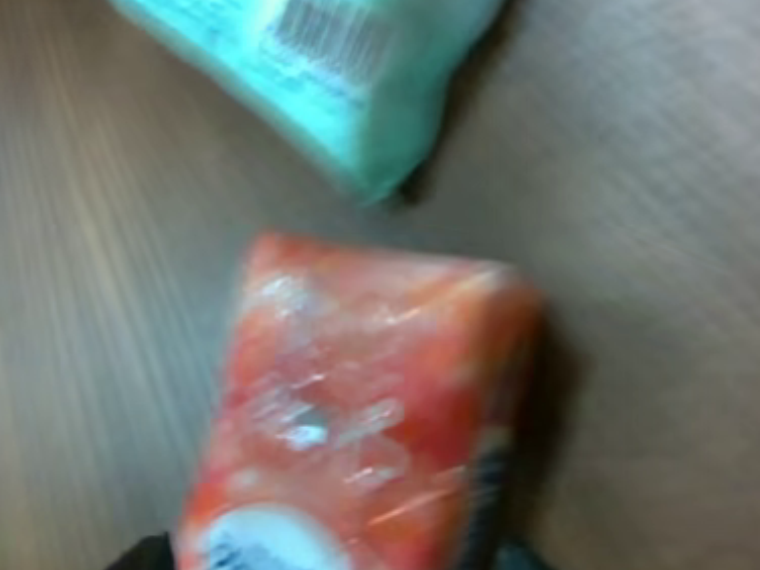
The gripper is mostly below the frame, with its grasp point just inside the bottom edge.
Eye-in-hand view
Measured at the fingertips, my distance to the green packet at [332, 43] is 10.1 centimeters.
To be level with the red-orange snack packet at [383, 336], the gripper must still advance 3.1 centimeters.
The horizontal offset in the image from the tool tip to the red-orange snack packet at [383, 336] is 0.8 centimeters right.
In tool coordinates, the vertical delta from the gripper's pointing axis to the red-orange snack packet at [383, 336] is 2.2 centimeters up.
